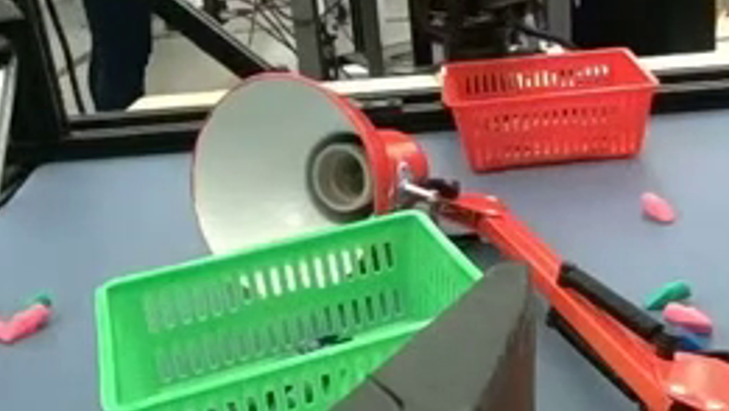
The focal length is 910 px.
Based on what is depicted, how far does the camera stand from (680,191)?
1.890 ft

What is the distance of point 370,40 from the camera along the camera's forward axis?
8.225 ft

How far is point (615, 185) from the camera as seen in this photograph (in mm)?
601

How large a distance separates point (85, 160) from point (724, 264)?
52.6cm

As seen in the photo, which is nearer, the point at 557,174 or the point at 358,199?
the point at 358,199

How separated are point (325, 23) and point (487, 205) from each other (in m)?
1.844

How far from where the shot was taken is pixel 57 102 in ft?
2.626

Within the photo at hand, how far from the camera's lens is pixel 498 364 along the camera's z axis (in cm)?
7.8

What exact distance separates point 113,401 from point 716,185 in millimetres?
404

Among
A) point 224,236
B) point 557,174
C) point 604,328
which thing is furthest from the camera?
point 557,174

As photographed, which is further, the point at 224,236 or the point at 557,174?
the point at 557,174

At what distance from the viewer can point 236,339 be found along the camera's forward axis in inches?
17.68

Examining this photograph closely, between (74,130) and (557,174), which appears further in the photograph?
(74,130)

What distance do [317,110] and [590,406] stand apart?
24.7 centimetres

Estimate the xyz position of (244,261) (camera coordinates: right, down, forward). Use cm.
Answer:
(-5.3, 2.6, 44.3)

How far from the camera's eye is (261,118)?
546 millimetres

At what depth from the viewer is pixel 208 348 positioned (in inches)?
17.57

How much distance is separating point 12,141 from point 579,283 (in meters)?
0.536

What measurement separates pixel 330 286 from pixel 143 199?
27.4cm

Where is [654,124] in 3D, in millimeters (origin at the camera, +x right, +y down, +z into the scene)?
(234, -65, 706)

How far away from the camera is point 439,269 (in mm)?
430

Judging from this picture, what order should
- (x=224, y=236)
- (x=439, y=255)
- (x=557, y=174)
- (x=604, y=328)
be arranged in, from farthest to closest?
(x=557, y=174), (x=224, y=236), (x=439, y=255), (x=604, y=328)

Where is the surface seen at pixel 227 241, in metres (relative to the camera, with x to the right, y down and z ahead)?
(-0.074, 0.020, 0.537)
